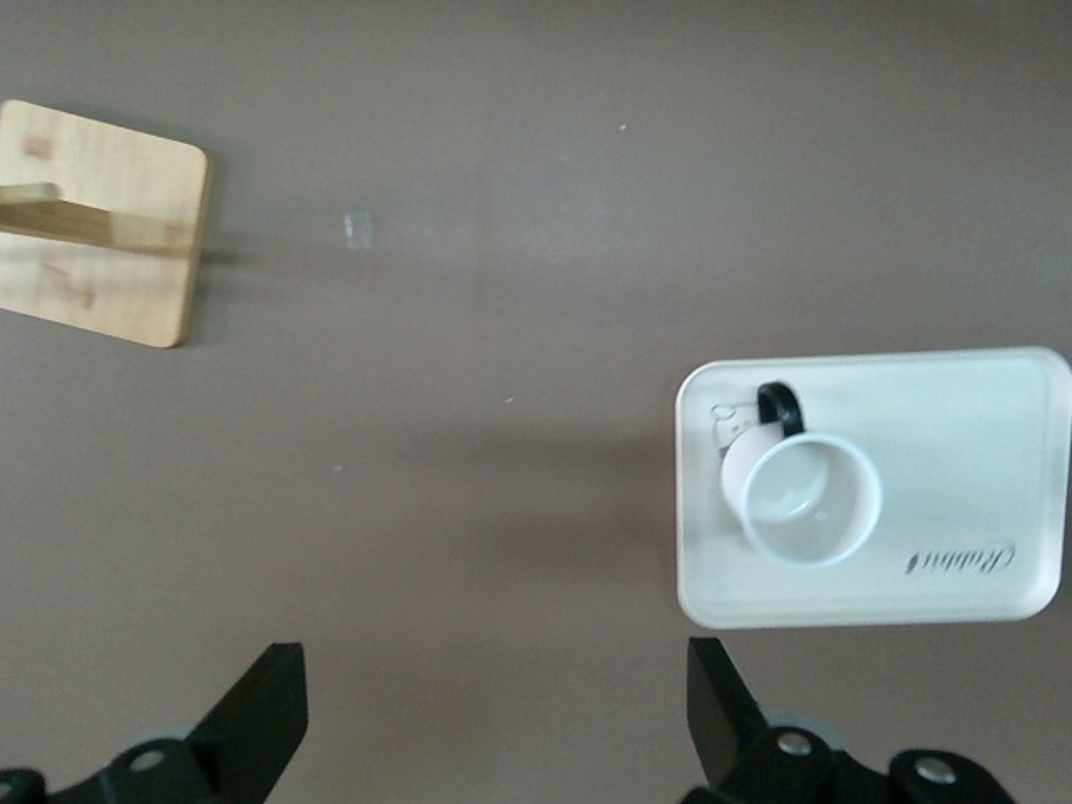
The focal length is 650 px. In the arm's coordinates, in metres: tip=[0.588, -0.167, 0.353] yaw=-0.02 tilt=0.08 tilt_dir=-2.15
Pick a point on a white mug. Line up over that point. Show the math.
White mug: at (801, 489)
Going straight down, the gripper lands at: (547, 417)
Error right in the image ≈ 0.201 m
Error up in the image ≈ -0.061 m
Image right, in the arm's axes = (cos(yaw), sin(yaw)) = (cos(-0.02), sin(-0.02)) = (1.000, -0.020)
Image up, in the arm's axes = (-sin(yaw), cos(yaw)) = (0.020, 1.000)
Move = error right × image right + error up × image up = 0.201 × (1.000, -0.020) + (-0.061) × (0.020, 1.000) = (0.200, -0.065) m
Goal = tip + move = (0.588, -0.167) + (0.200, -0.065) = (0.788, -0.232) m
Length of the move = √(0.200² + (-0.065)²) = 0.210 m
Lined up to begin with (within 0.02 m)? 0.210 ≥ 0.02, so no
